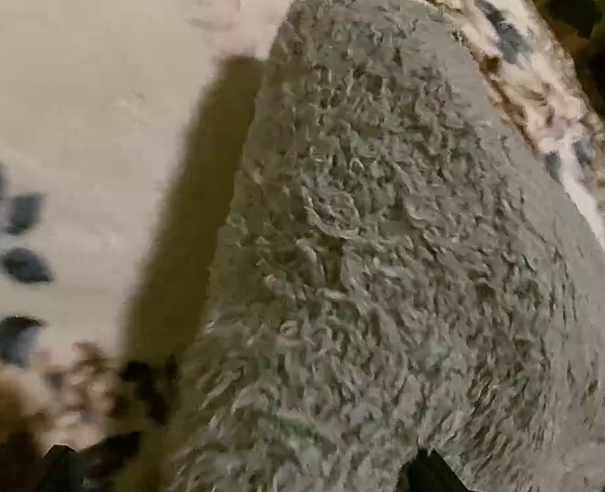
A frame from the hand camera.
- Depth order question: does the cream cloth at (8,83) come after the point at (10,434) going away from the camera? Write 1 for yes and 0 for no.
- 1
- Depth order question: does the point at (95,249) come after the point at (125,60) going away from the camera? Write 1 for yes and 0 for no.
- 0
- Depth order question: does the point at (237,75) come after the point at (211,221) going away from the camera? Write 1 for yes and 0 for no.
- 1
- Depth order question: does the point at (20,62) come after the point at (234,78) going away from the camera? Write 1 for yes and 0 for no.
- 0
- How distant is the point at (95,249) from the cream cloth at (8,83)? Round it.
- Roughly 8 cm.
